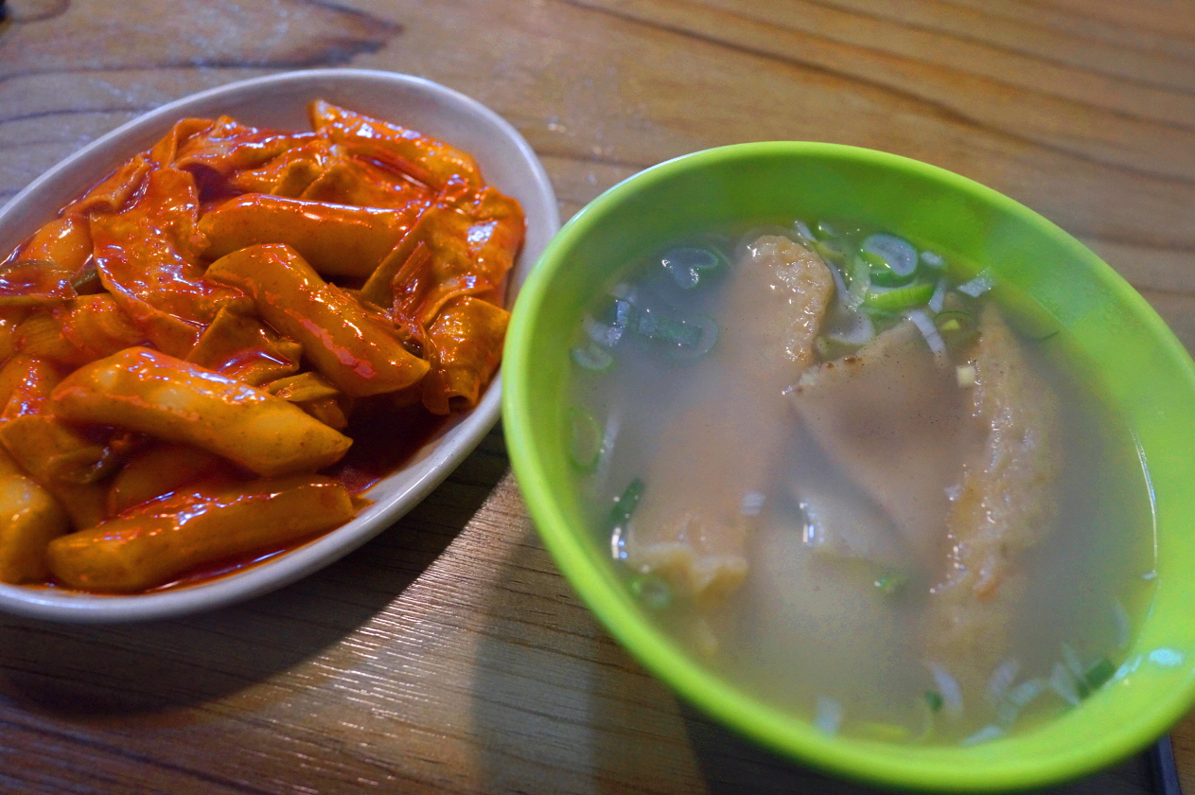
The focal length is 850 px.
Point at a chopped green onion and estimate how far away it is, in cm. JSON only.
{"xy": [623, 517], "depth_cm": 15.6}
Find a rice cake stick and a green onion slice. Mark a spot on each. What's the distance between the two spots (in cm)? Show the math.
Rice cake stick: at (199, 413), depth ≈ 17.4 cm
Green onion slice: at (899, 298), depth ≈ 18.5 cm
Offset in the image plane ≈ 15.0 cm
Depth offset = 18.5 - 17.4 = 1.1 cm
Total distance = √(offset in the image plane² + depth offset²) = √(15.0² + 1.1²) = 15.0 cm
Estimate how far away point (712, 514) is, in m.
0.159
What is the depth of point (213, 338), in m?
0.192
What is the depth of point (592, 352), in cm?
17.1
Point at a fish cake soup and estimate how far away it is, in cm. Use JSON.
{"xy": [859, 480], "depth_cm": 16.8}
